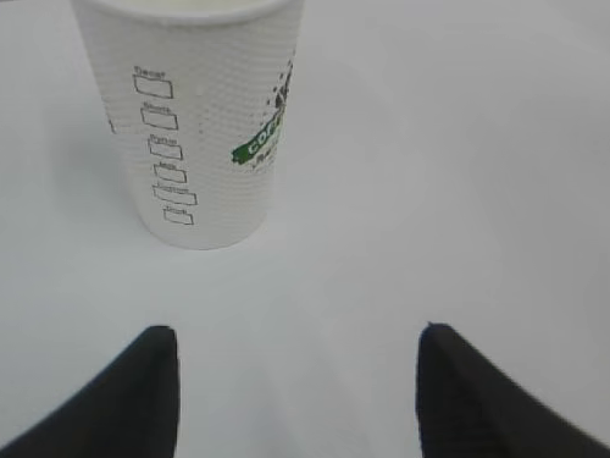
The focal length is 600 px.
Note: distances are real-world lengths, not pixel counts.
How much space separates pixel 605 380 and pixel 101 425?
7.70 inches

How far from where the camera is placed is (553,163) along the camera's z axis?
29.9 centimetres

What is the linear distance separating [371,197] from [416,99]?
83 millimetres

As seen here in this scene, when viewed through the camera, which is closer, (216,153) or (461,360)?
(461,360)

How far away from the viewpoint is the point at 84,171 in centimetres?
27.0

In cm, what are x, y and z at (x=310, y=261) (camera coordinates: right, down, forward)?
(0.2, 1.3, 24.5)

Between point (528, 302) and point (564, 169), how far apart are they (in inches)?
3.48

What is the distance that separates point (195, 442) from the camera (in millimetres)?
192

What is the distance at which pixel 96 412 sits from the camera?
0.272ft

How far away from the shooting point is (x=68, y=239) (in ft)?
0.796

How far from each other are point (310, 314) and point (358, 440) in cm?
5.0

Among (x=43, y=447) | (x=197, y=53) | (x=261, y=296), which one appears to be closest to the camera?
(x=43, y=447)

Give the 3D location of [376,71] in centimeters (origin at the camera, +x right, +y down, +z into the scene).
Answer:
(4.1, -9.0, 34.1)

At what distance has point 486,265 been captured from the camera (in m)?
0.252

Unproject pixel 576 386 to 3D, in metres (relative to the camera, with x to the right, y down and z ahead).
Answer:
(0.095, 0.055, 0.217)

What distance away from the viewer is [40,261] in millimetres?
235

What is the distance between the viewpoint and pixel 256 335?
220 millimetres

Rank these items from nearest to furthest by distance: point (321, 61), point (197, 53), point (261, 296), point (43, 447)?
point (43, 447)
point (197, 53)
point (261, 296)
point (321, 61)

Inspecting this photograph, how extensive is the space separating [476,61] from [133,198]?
0.217 m

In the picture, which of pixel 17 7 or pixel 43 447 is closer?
pixel 43 447

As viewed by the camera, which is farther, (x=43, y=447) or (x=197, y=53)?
(x=197, y=53)

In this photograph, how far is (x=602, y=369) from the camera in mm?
223

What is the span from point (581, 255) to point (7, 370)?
22.7 cm
